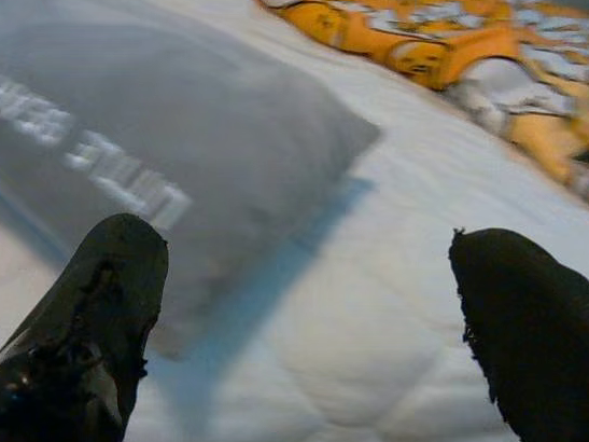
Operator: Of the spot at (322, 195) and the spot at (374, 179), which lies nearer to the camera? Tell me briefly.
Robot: Looks like the spot at (322, 195).
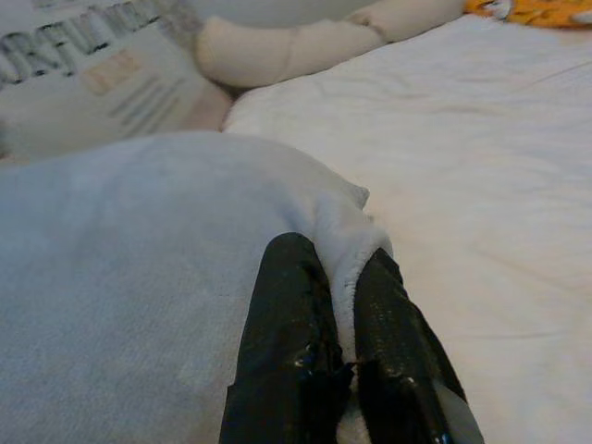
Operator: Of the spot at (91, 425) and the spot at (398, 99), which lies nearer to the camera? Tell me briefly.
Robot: Looks like the spot at (91, 425).
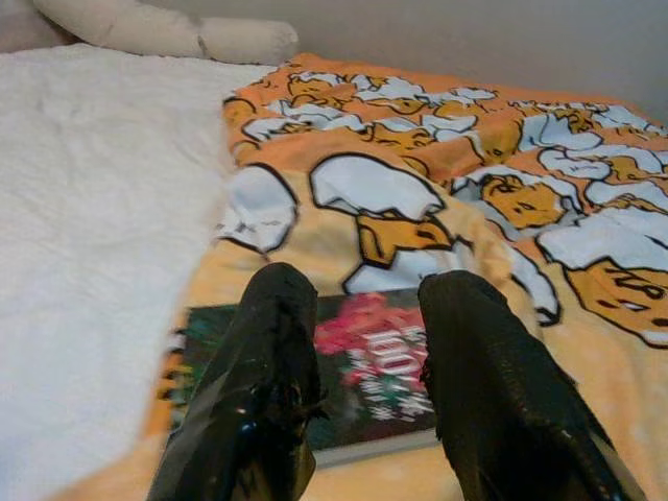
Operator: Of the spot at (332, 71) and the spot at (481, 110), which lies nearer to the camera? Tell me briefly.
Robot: Looks like the spot at (481, 110).
